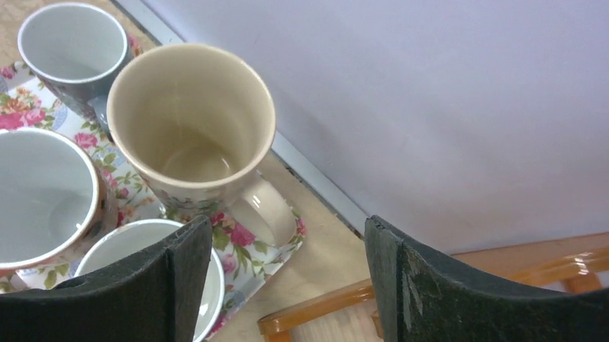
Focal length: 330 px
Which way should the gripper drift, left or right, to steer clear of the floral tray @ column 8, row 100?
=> right
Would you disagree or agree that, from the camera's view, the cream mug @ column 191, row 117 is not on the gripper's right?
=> agree
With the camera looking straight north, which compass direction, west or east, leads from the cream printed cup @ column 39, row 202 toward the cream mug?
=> east
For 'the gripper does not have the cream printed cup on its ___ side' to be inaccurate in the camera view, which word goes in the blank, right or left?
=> left
